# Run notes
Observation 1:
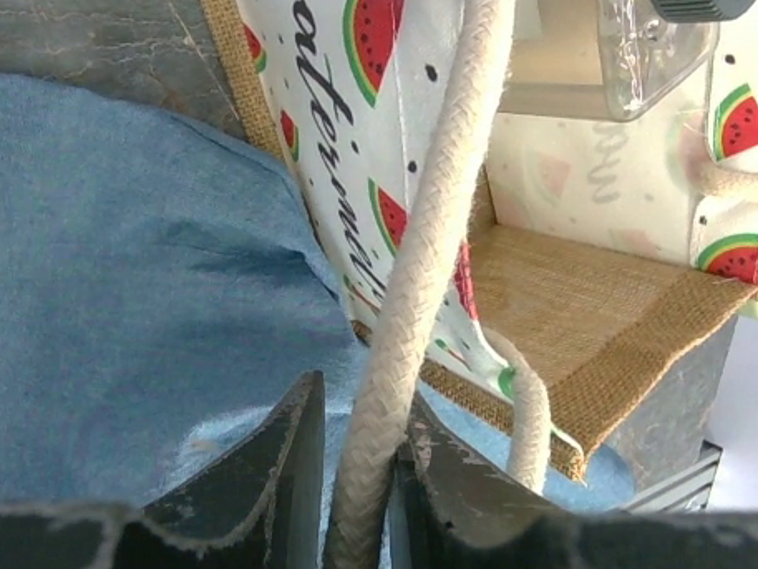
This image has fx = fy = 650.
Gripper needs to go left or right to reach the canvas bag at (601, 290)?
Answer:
right
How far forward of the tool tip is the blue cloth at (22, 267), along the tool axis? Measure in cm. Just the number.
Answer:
6.9
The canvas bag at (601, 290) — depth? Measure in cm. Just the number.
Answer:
29.3
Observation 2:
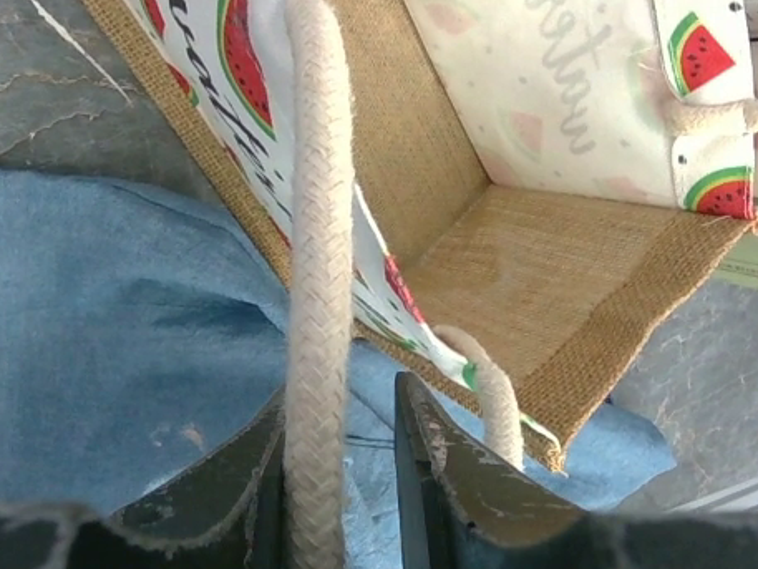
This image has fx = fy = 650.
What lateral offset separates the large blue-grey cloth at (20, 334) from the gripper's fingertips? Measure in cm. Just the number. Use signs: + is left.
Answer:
12.7
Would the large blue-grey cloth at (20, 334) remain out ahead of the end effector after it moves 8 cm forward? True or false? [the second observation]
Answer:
False
